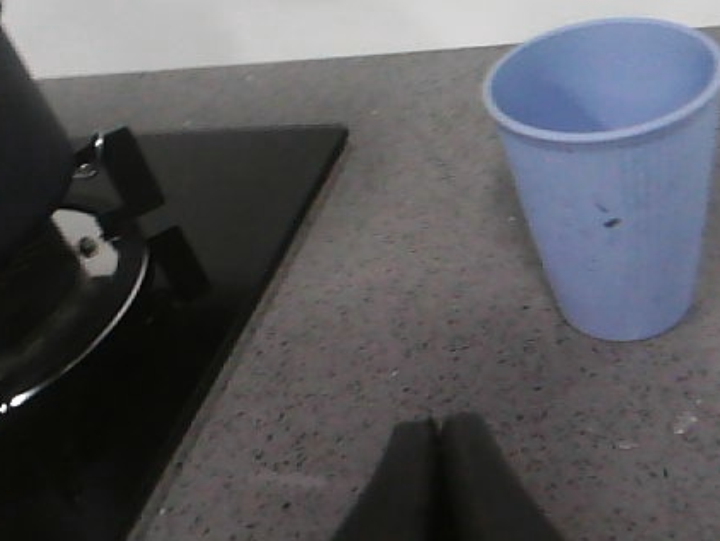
Input: How wide is the cup at (603, 108), for grasping purposes?
(A) 15.3 cm
(B) 7.1 cm
Output: (B) 7.1 cm
Input: What's the end-to-end length of the cup at (603, 108)?
(A) 12.1 cm
(B) 4.9 cm
(C) 7.7 cm
Output: (A) 12.1 cm
